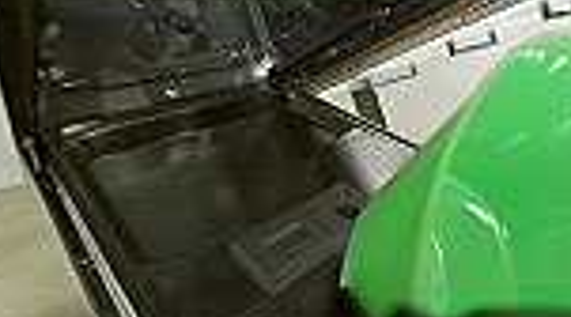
Depth order question: does point (85, 171) come after point (417, 273) going away from the camera?
yes
Depth order question: does point (478, 315) come after point (493, 284) going away from the camera?
no
Depth order question: does point (194, 284) come after point (73, 137) going away from the camera?
no
Between point (85, 171) and point (73, 137), what's the distance?
About 11.8 cm, straight-line.
Estimate how far from the lens point (296, 20) is.
That's 79.2 cm.
How much is the distance from point (296, 20) to point (478, 315)?
~79.8 cm
What distance separates point (493, 284) from point (417, 273)?
Straight line: 9.6 cm.
